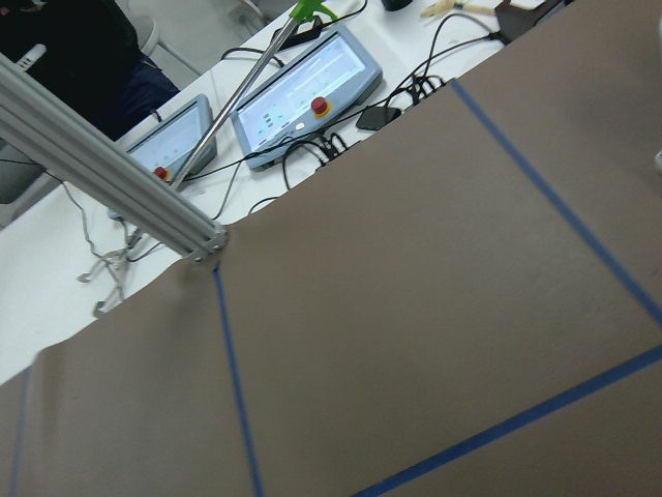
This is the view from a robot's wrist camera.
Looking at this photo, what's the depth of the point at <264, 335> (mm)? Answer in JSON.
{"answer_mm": 566}

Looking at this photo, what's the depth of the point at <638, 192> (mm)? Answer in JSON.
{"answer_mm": 429}

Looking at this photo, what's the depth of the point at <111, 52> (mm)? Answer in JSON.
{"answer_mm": 1350}

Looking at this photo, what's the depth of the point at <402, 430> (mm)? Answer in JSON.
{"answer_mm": 431}

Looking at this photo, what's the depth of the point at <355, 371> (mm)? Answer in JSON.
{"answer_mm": 483}

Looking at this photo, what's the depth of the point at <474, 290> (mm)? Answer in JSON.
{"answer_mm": 462}

